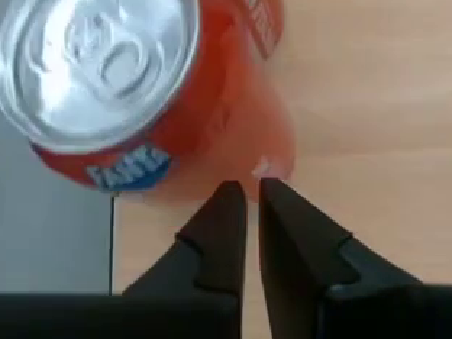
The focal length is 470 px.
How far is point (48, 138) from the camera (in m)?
0.104
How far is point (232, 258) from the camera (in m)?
0.067
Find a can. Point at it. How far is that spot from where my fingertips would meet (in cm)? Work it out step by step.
Where the fingertips would meet: at (238, 198), depth ≈ 10.9 cm
Can: at (138, 96), depth ≈ 10.2 cm
Ahead = object depth - fingertip depth = 10.2 - 10.9 = -0.7 cm
Right of the fingertips ≈ -2.2 cm
Down from the fingertips ≈ -2.3 cm
Distance = sqrt(ahead^2 + right^2 + down^2) = sqrt((-0.7)^2 + (-2.2)^2 + (-2.3)^2) = 3.3 cm
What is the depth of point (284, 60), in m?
0.224
